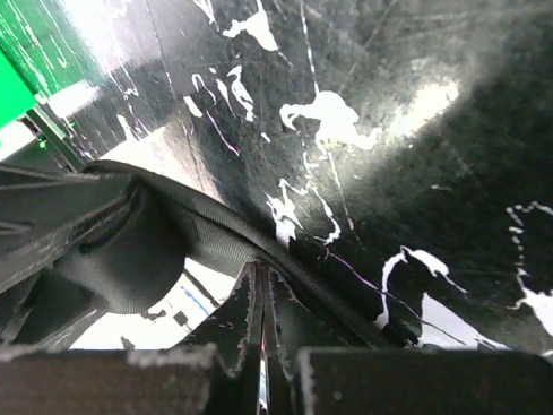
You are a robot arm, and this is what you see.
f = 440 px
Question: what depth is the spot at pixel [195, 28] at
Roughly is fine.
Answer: approx. 9 cm

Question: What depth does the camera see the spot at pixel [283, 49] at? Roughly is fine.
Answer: approx. 7 cm

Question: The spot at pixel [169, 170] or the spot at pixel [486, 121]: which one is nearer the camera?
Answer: the spot at pixel [486, 121]

